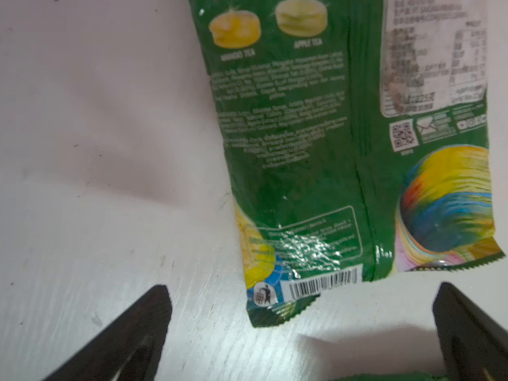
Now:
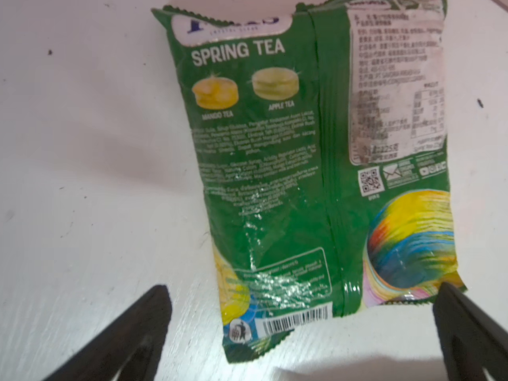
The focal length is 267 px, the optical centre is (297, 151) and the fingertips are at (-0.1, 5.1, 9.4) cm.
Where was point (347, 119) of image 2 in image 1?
[379, 63]
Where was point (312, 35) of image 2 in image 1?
out of view
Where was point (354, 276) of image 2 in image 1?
[386, 237]
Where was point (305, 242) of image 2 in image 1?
[333, 199]
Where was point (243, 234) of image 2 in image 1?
[268, 189]
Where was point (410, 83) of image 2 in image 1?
[451, 20]
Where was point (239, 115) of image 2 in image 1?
[262, 54]
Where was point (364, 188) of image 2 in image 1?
[396, 143]
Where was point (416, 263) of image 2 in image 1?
[451, 225]
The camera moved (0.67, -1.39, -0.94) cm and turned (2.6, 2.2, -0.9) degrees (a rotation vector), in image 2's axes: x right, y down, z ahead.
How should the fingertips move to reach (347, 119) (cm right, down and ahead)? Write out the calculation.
In image 1: (379, 63)
Lens distortion: small
Corrected for the turn = (379, 63) rotated by (-2.6, -2.2, 0.9) degrees = (368, 78)
Shift in y = 78 - 119 = -41 px
Pixels from centre = 78 - 151 = -73 px
Depth = (focal length * move down - pixels from centre * move ahead) / shift = (267 * (-1.39) - (-73) * (-0.94)) / (-41) = (-371.13 - 68.62) / (-41) = -439.75 / (-41) = 10.7 cm
Right of the camera = (x - centre x) * depth / focal length = (347 - 297) * 10.7 / 267 = 2.0 cm
Down from the camera = (y - centre y) * depth / focal length = (119 - 151) * 10.7 / 267 = -1.3 cm
From the fingertips = (right, down, depth) - fingertips = (2.0, -1.3, 10.7) - (-0.1, 5.1, 9.4) = (2.1, -6.4, 1.3) cm
Would closing now pinch that exact spot? no
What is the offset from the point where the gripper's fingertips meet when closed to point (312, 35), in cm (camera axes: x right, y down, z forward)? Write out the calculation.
In image 1: out of view, so can't triangulate
Estimated depth: about 10.2 cm
Right of the camera: about 0.6 cm
Down from the camera: about -4.2 cm
From the fingertips = (right, down, depth) - fingertips = (0.6, -4.2, 10.2) - (-0.1, 5.1, 9.4) = (0.7, -9.3, 0.8) cm
Would closing now pinch that exact spot? no
